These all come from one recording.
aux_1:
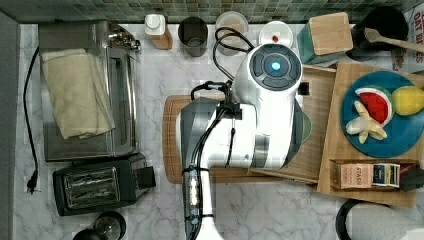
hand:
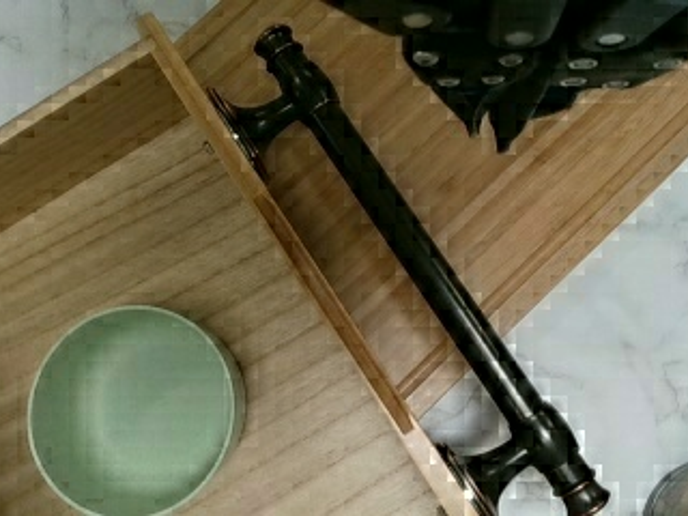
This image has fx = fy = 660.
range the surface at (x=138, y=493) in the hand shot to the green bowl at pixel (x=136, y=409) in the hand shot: 4.8cm
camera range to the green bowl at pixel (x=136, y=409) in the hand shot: 40.5cm
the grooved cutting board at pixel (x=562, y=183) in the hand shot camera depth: 43.4cm
